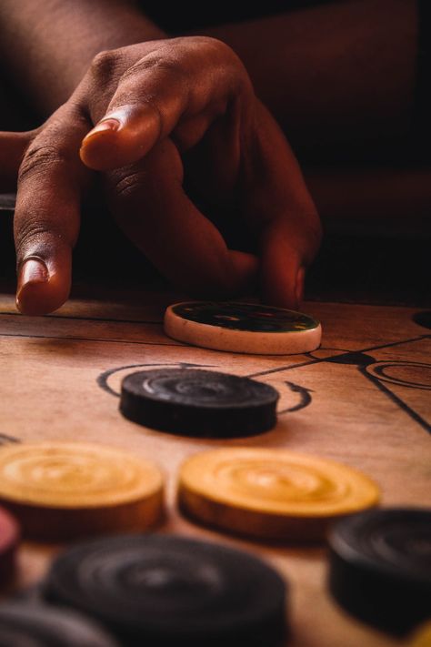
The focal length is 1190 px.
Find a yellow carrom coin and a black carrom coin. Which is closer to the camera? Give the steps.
Yellow carrom coin: pixel (271, 491), depth: about 19.6 cm
Black carrom coin: pixel (198, 403), depth: about 22.5 cm
Compare the depths: 19.6 < 22.5
Answer: yellow carrom coin
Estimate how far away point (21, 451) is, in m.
0.200
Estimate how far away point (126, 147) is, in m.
0.273
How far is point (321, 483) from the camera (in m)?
0.199
